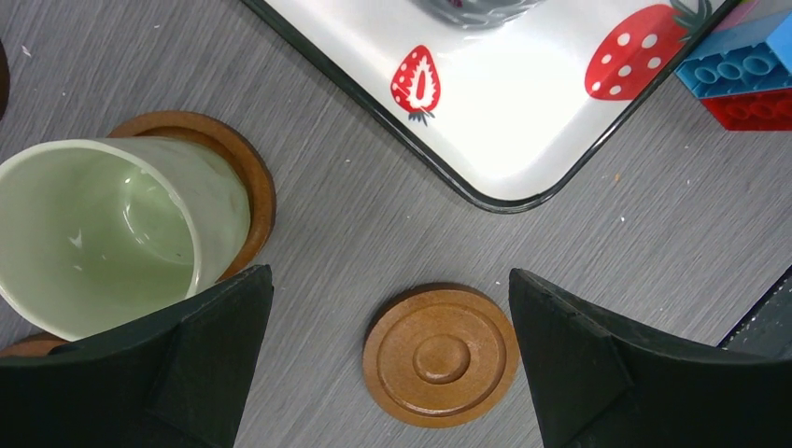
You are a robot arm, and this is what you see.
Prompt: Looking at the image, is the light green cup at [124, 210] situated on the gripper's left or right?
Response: left

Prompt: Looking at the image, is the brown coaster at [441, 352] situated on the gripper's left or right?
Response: right

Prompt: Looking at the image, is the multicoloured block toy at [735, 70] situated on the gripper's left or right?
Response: right

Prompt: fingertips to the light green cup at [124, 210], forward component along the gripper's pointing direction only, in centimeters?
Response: 7.9

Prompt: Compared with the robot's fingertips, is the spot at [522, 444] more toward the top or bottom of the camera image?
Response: bottom

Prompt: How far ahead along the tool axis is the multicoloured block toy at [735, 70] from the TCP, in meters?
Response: 0.127

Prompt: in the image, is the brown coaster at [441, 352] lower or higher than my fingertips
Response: lower

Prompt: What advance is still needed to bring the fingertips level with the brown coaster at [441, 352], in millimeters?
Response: 32

